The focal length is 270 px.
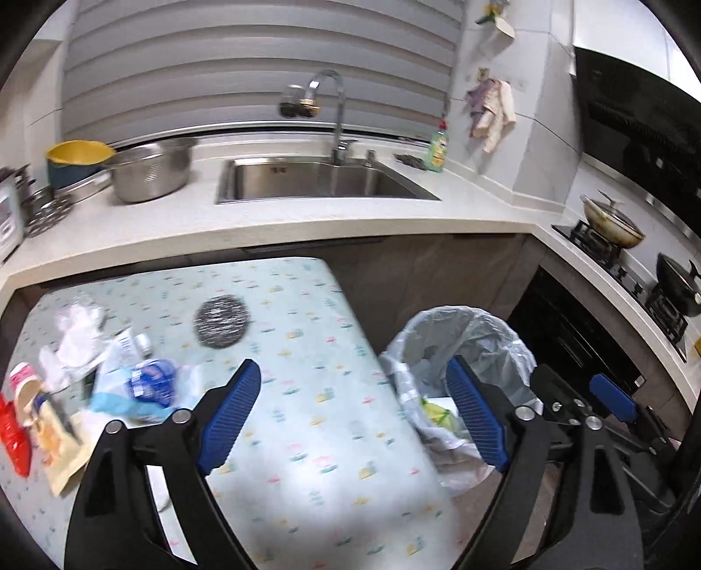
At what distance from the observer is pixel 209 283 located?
1.318 ft

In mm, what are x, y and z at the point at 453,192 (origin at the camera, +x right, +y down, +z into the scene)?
(332, -298, 797)

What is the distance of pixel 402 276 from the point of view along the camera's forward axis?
2.234ft

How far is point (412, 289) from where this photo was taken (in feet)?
2.398

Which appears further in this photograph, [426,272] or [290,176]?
[290,176]

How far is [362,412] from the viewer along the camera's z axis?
0.272m

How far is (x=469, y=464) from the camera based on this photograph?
10.43 inches

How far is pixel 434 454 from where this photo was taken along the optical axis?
269mm

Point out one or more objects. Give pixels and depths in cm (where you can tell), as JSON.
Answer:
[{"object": "lidded pan", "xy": [614, 219]}, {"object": "blue-and-white wrapper", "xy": [149, 386], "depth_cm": 19.6}, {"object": "black wok", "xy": [679, 281]}, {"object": "white counter", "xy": [307, 219], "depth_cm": 47.6}, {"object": "steel scourer", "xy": [221, 322], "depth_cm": 30.4}, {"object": "floral tablecloth", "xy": [307, 351], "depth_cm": 32.9}]

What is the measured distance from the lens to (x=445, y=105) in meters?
1.018

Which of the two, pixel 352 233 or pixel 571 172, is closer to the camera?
pixel 352 233

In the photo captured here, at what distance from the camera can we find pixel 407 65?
840 millimetres

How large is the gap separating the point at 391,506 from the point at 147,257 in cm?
50.9

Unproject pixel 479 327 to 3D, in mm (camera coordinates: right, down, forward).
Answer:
(223, 74, 430)

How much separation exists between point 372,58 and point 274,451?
1.200m

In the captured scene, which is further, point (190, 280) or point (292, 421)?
point (190, 280)

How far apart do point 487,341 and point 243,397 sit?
0.444 metres

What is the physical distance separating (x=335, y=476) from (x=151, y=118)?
1111 millimetres
